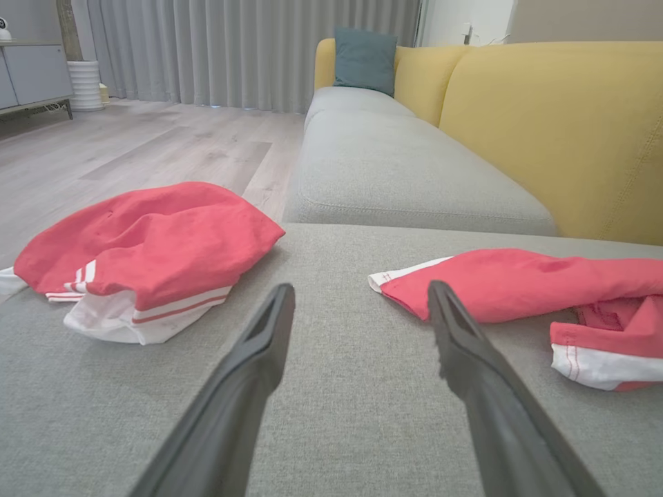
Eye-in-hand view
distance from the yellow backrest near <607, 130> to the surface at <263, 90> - 11.3 feet
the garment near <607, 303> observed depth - 0.8 feet
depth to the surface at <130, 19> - 10.6 feet
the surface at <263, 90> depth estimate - 11.6 feet
